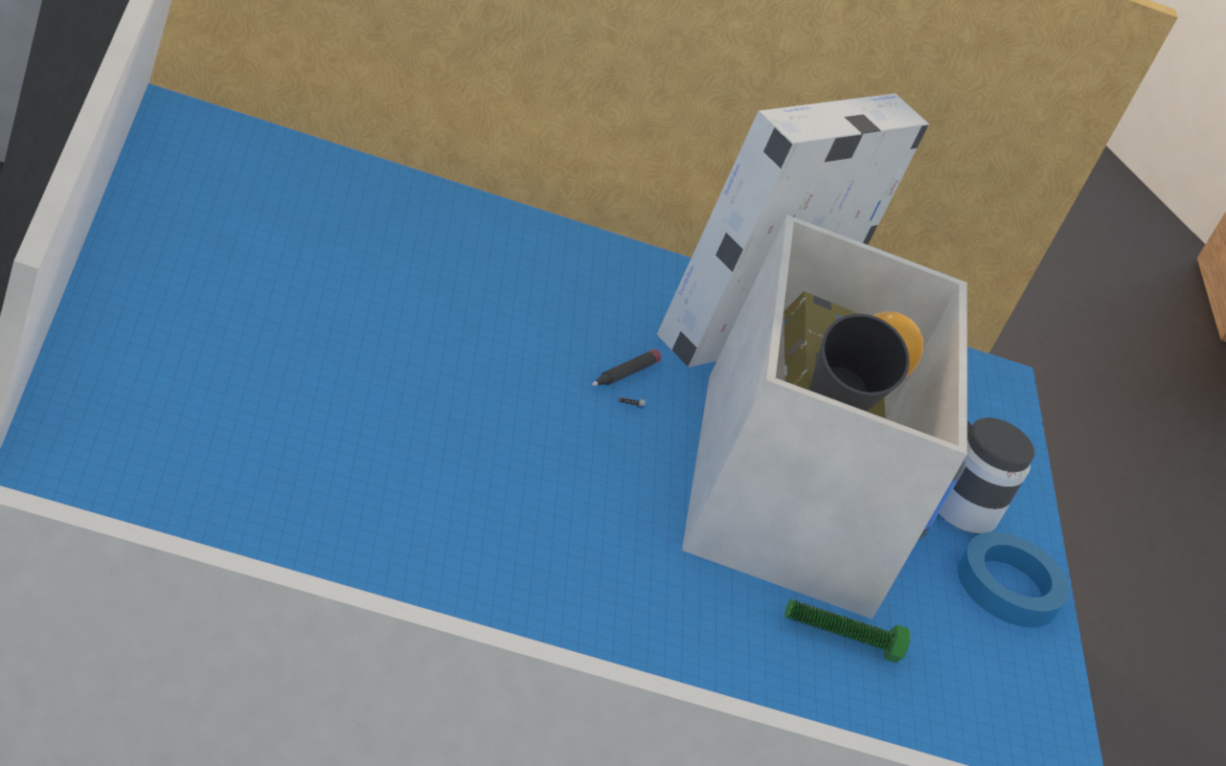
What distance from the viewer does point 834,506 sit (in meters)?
2.230

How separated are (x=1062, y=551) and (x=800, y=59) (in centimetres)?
65.9

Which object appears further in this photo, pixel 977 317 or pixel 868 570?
pixel 977 317

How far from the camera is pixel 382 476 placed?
2.214m

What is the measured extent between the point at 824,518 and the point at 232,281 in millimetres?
641

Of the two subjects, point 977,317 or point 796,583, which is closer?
point 796,583

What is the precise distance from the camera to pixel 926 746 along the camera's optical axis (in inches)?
85.99

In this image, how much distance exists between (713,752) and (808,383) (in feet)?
1.576

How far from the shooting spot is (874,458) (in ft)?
7.193

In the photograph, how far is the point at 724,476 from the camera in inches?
87.63

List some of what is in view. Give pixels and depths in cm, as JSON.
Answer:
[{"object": "cup", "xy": [860, 361], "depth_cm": 230.5}, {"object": "marker", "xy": [628, 368], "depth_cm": 246.3}]

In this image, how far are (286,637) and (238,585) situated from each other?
0.064 meters

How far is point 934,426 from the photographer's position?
230.1 centimetres

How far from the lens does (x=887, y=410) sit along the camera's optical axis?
98.98 inches

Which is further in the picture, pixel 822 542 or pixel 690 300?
pixel 690 300

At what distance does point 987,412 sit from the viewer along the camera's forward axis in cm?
266.4

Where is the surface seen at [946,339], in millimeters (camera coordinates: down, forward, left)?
(-44, 2381, -338)

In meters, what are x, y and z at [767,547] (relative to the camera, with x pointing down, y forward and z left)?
(0.158, 2.268, -0.149)
